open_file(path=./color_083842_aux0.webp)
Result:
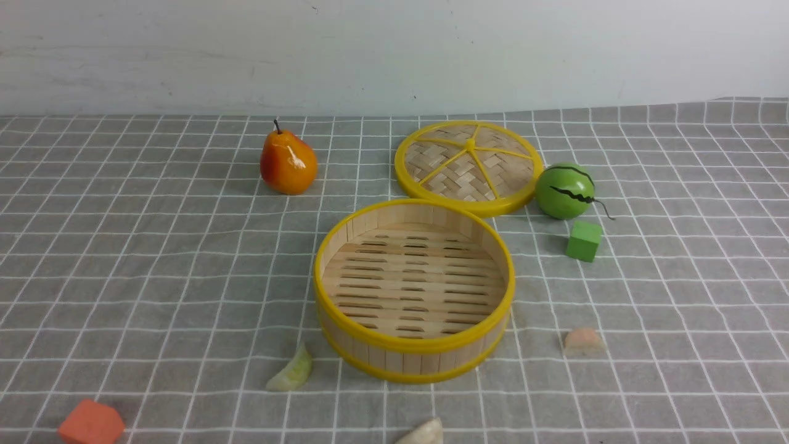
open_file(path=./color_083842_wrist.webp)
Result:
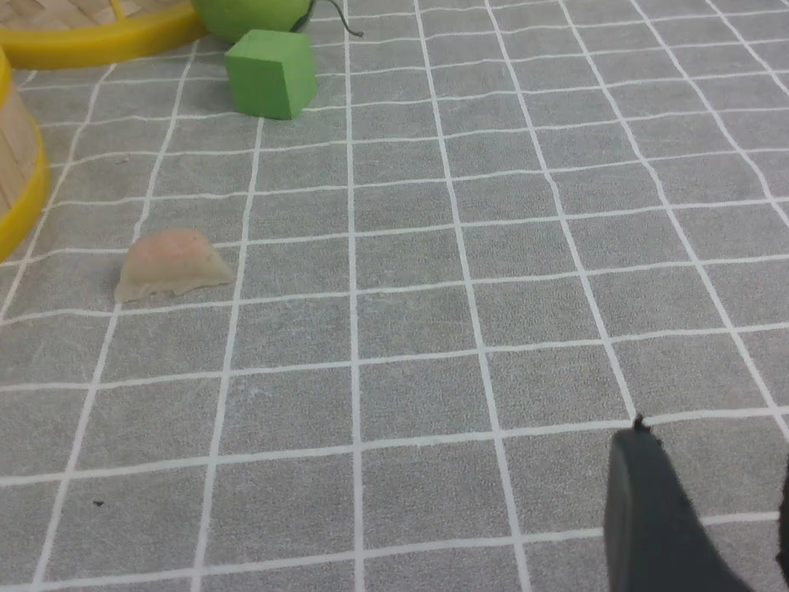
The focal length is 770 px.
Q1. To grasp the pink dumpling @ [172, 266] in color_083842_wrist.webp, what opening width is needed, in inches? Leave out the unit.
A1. 1.6

